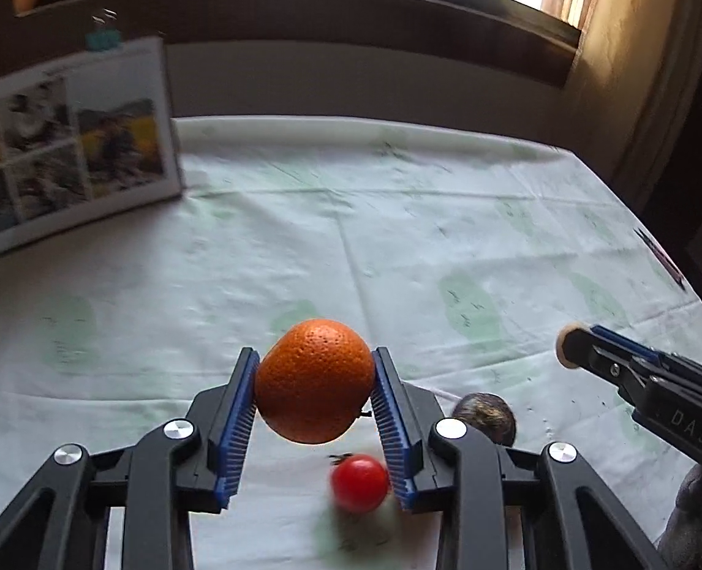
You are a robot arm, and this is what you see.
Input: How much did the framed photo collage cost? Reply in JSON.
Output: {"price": null, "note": "can't tell from the photo"}
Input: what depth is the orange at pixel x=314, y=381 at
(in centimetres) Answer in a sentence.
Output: It's roughly 10.3 cm from the lens.
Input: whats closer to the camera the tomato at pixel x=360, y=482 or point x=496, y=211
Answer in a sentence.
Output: That's the tomato at pixel x=360, y=482.
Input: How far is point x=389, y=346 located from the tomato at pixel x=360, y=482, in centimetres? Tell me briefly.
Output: 9.7 cm or so.
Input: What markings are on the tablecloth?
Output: The white tablecloth has faint pale green patches printed on it.
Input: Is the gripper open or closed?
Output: The gripper is partly open, with its jaws closed around an orange fruit.
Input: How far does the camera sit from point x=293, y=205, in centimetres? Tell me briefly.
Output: Roughly 30.8 cm.
